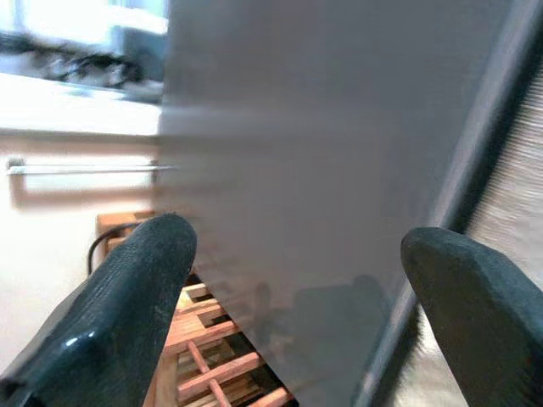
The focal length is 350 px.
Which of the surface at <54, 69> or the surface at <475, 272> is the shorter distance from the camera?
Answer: surface at <475, 272>
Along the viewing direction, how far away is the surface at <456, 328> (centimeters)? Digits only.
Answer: 7.7
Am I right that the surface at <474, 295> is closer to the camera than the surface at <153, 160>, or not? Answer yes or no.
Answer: Yes
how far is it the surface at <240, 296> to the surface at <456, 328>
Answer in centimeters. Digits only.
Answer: 30.8
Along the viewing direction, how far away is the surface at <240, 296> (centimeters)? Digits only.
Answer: 36.7
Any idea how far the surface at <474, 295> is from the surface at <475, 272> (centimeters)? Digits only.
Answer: 0.5
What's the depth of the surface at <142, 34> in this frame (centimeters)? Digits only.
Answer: 81.8
